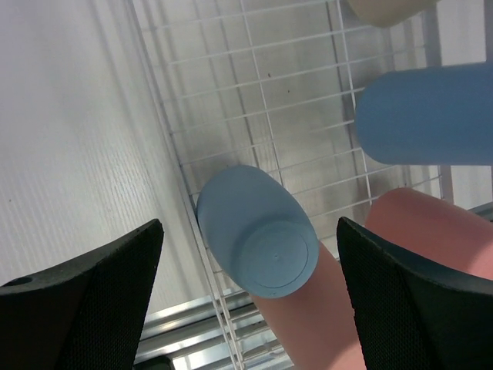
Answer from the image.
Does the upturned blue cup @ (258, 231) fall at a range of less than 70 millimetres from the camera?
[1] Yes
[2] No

[2] No

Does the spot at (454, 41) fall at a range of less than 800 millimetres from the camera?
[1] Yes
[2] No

[1] Yes

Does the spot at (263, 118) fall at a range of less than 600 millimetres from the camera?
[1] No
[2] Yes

[2] Yes

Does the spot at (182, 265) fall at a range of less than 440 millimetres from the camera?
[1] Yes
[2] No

[1] Yes

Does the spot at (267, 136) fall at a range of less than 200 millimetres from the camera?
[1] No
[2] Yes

[1] No

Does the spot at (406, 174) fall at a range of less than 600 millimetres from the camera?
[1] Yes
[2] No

[1] Yes

